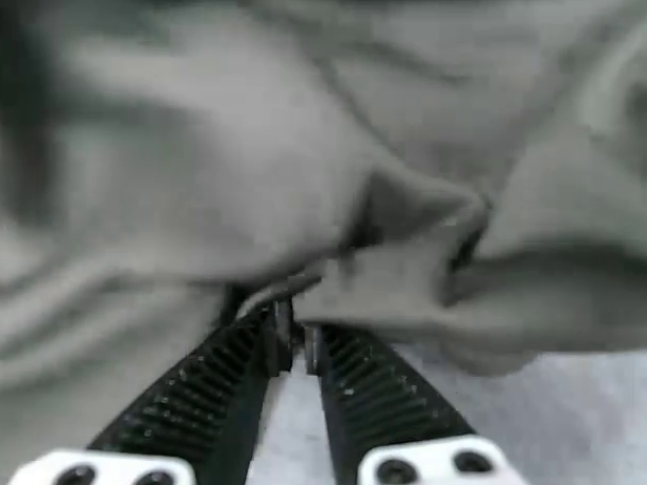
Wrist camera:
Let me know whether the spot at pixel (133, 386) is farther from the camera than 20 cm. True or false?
false

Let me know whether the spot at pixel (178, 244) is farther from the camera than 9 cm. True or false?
true

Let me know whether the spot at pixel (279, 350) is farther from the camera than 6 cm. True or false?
true

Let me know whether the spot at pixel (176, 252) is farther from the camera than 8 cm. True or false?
true

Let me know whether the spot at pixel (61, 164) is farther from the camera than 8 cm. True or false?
true

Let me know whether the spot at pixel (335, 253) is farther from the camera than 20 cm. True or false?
false

